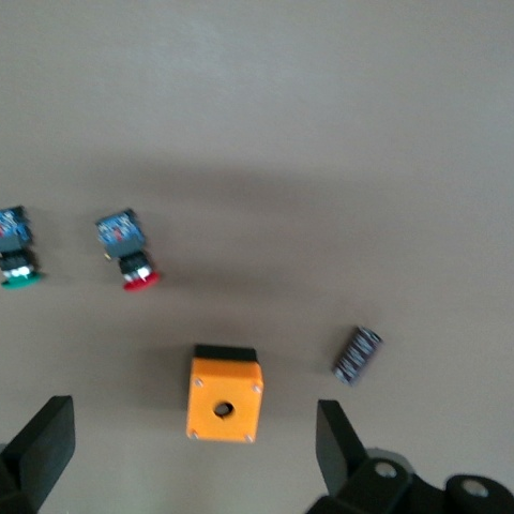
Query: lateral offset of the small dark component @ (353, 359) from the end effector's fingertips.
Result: 15.5 cm to the right
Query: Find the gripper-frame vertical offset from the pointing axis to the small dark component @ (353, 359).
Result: 8.6 cm down
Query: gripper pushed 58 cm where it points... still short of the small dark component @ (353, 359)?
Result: no
